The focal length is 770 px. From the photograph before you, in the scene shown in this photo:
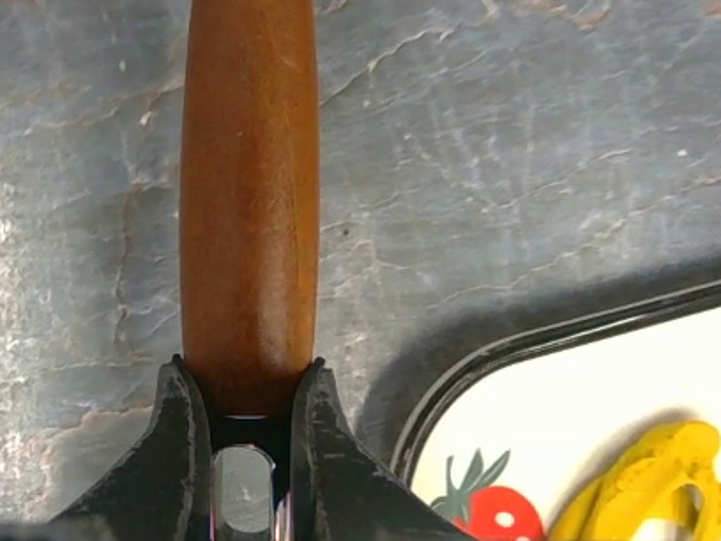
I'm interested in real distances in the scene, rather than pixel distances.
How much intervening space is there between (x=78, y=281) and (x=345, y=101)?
87 millimetres

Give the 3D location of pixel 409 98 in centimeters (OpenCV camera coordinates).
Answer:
(1.3, -4.8, 21.8)

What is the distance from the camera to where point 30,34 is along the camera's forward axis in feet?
0.605

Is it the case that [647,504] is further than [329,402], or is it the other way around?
[647,504]

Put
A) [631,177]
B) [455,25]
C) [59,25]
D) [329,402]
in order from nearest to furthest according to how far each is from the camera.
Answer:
[329,402]
[59,25]
[455,25]
[631,177]

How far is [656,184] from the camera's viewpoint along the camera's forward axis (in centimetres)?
24.8

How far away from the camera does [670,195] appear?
0.820 feet

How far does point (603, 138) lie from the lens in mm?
240

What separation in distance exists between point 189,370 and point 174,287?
7.7 centimetres

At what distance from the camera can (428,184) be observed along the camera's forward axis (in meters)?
0.224

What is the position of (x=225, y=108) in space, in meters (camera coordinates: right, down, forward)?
(-0.023, -0.027, 0.127)

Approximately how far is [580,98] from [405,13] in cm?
5.9

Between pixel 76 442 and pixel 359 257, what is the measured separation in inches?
3.73

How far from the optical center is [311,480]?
9.2cm

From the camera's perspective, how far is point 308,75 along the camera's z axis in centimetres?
13.4

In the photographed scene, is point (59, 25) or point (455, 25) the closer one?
point (59, 25)

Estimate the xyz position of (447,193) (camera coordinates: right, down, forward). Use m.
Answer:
(0.024, -0.022, 0.227)

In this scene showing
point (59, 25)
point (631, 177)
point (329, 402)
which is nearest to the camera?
point (329, 402)

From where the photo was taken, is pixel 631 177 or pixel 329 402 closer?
pixel 329 402

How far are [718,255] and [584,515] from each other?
9.4 centimetres

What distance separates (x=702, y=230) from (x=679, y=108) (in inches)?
1.55

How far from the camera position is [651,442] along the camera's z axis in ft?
0.825

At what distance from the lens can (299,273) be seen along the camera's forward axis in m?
0.133
